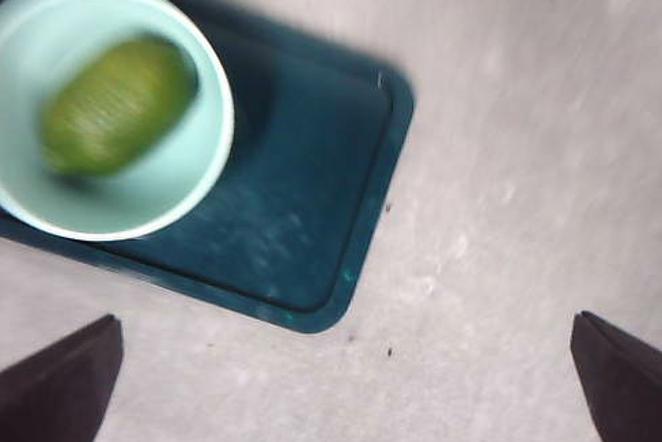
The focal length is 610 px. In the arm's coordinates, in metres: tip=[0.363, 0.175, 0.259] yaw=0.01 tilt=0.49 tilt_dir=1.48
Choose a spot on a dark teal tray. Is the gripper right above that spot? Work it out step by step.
Dark teal tray: at (271, 249)
Spot straight below the gripper: (322, 284)
Error right in the image ≈ -0.030 m
Error up in the image ≈ 0.019 m
Image right, in the arm's axes = (cos(yaw), sin(yaw)) = (cos(0.01), sin(0.01)) = (1.000, 0.010)
Image up, in the arm's axes = (-sin(yaw), cos(yaw)) = (-0.010, 1.000)
Move = error right × image right + error up × image up = -0.030 × (1.000, 0.010) + 0.019 × (-0.010, 1.000) = (-0.030, 0.019) m
Goal = tip + move = (0.363, 0.175) + (-0.030, 0.019) = (0.333, 0.194) m
Length of the move = √((-0.030)² + 0.019²) = 0.036 m
Lined up (within 0.02 m)? 0.036 ≥ 0.02, so no
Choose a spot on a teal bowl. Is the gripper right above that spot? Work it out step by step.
Teal bowl: at (50, 27)
Spot straight below the gripper: (322, 284)
Error right in the image ≈ -0.132 m
Error up in the image ≈ 0.122 m
Image right, in the arm's axes = (cos(yaw), sin(yaw)) = (cos(0.01), sin(0.01)) = (1.000, 0.010)
Image up, in the arm's axes = (-sin(yaw), cos(yaw)) = (-0.010, 1.000)
Move = error right × image right + error up × image up = -0.132 × (1.000, 0.010) + 0.122 × (-0.010, 1.000) = (-0.133, 0.121) m
Goal = tip + move = (0.363, 0.175) + (-0.133, 0.121) = (0.230, 0.296) m
Length of the move = √((-0.133)² + 0.121²) = 0.180 m
Lined up (within 0.02 m)? 0.180 ≥ 0.02, so no
